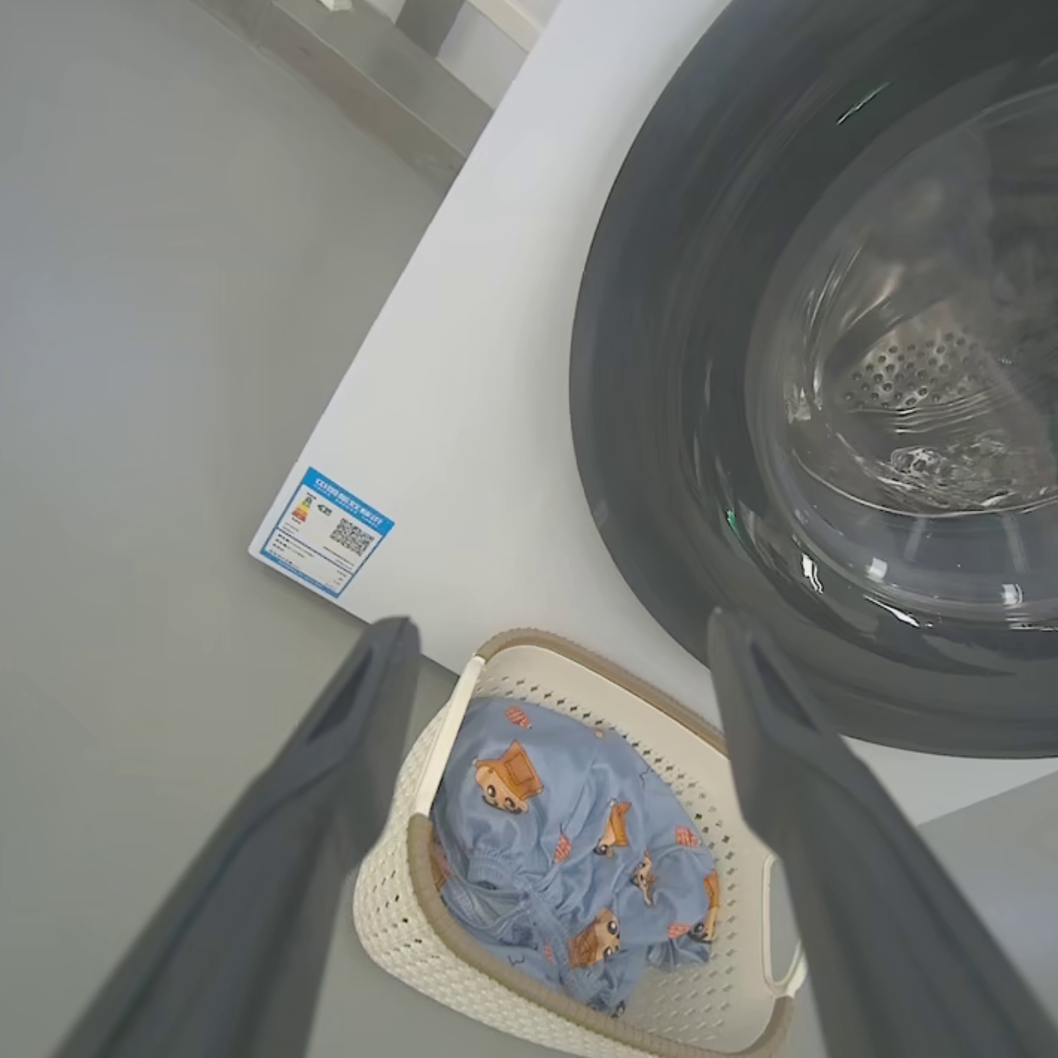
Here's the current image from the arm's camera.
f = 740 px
Width of the blue label sticker please. (Unit: meters)
It's about 0.06 meters across.

Checking: how far is the basket from my camera right now in meters?
Estimated at 0.48 meters.

What depth does the camera see the blue label sticker at in meters?
Close to 0.51 meters.

